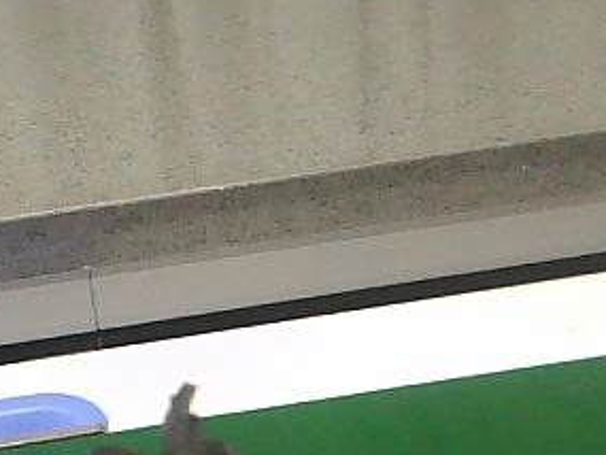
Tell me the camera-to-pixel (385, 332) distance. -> 60.8 centimetres
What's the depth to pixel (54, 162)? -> 62.4 centimetres
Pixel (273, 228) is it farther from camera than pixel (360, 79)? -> no
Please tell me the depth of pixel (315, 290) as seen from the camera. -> 62.5 centimetres
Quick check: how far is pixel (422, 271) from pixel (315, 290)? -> 6.4 centimetres
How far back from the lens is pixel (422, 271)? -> 63.5 centimetres
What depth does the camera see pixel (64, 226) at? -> 56.7 centimetres
